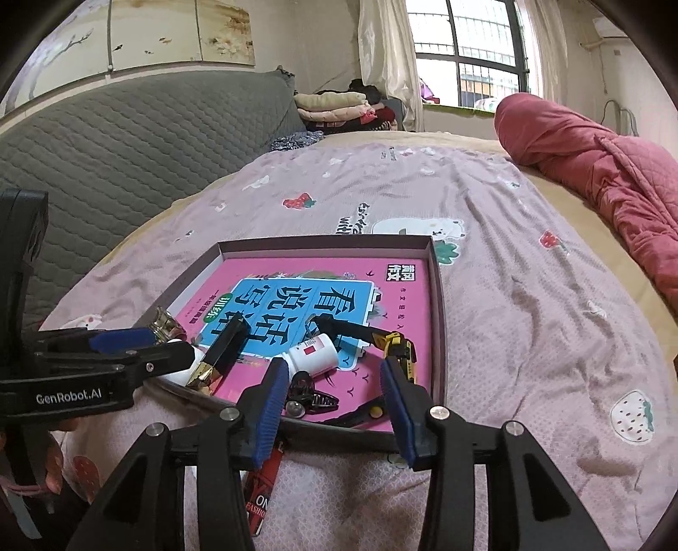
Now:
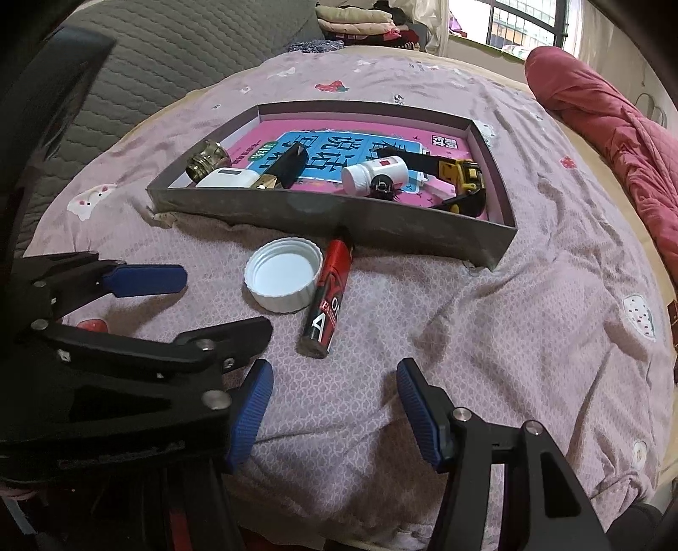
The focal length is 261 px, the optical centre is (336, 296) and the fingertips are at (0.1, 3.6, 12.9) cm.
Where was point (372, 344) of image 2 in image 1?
[294, 532]
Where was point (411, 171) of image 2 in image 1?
[349, 339]
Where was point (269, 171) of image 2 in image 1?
[207, 356]
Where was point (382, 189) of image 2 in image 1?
[300, 392]
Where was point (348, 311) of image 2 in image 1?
[278, 501]
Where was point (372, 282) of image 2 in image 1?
[301, 473]
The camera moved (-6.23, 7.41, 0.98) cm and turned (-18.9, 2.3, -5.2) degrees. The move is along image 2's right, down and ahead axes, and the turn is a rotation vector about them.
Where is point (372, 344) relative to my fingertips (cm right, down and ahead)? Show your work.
In image 1: (294, 532)
Lens distortion: too large to triangulate
Depth by eye ≈ 14.1 cm
Right of the camera = (x − centre x) × depth ÷ focal length = (372 − 336) × 14.1 ÷ 261 = 1.9 cm
Down from the camera = (y − centre y) × depth ÷ focal length = (344 − 296) × 14.1 ÷ 261 = 2.6 cm
Offset = (right, down, depth) − fingertips = (1.9, 2.6, 14.1) − (0.1, 3.6, 12.9) = (1.8, -1.0, 1.2) cm
Between the fingers? maybe
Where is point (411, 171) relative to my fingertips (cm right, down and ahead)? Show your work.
In image 1: (349, 339)
Lens distortion: too large to triangulate
Depth by eye ≈ 21.2 cm
Right of the camera ≈ 6.8 cm
Down from the camera ≈ -11.5 cm
Offset = (right, down, depth) − fingertips = (6.8, -11.5, 21.2) − (0.1, 3.6, 12.9) = (6.7, -15.1, 8.3) cm
Between the fingers? no
